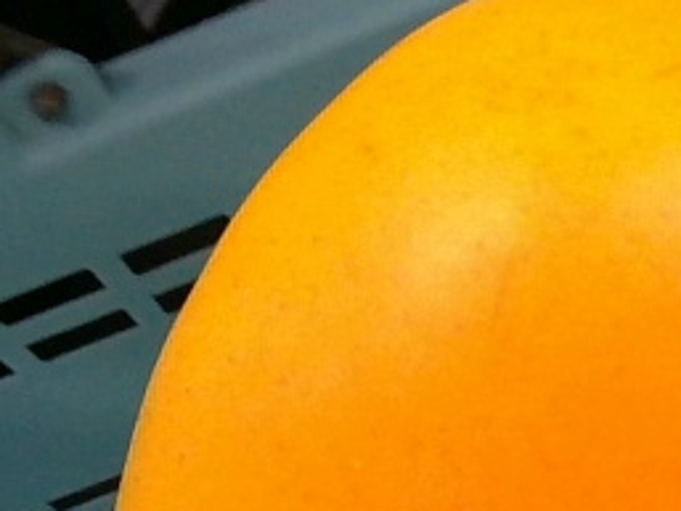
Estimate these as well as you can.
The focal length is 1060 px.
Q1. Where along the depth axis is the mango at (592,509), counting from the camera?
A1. 57mm

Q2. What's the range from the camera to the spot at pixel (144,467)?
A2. 74mm

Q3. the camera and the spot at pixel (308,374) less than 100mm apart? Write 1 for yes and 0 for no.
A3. 1

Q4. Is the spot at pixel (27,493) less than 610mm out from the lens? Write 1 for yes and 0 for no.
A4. 1

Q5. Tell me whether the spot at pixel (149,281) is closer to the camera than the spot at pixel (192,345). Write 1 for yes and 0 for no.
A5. 0

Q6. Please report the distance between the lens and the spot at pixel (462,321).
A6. 62mm

